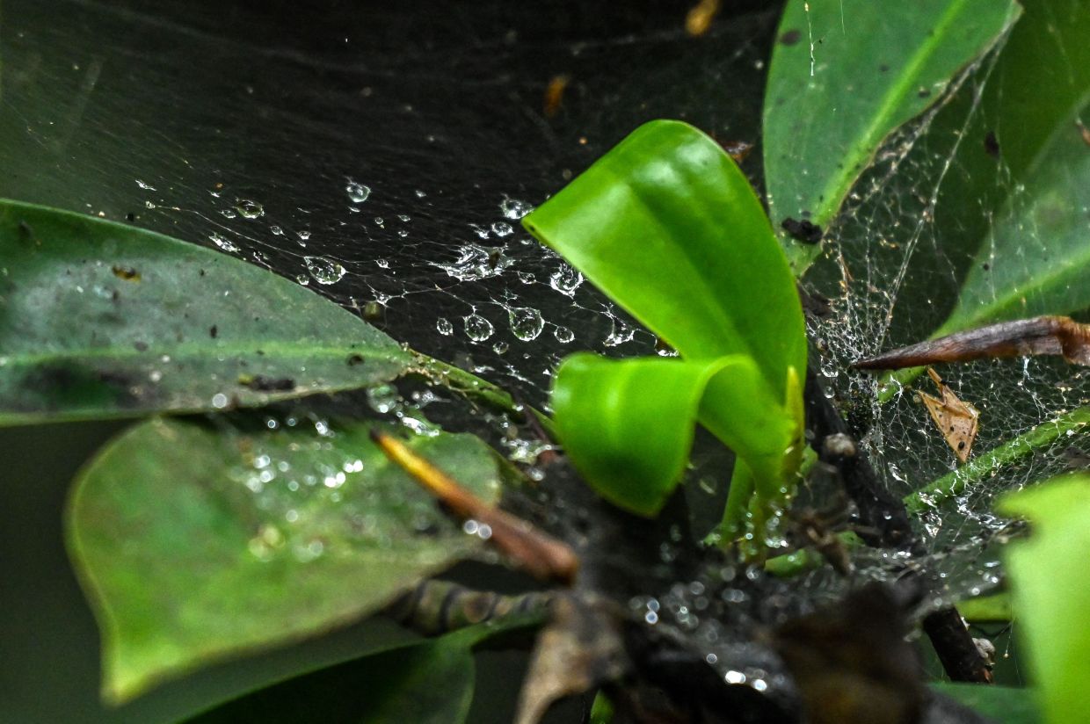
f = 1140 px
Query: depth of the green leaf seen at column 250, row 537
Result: Maybe 12.8 cm.
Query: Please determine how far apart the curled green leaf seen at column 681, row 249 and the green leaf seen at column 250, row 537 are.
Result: I'd say 7.6 cm.
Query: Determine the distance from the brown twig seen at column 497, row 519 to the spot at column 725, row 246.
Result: About 6.0 cm, straight-line.
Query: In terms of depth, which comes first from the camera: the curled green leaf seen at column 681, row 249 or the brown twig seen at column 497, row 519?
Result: The brown twig is in front.
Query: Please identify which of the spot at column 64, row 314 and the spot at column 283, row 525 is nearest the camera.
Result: The spot at column 283, row 525 is in front.
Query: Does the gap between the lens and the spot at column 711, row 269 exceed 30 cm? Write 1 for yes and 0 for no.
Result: 0
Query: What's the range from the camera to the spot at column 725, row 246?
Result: The depth is 16.9 cm.
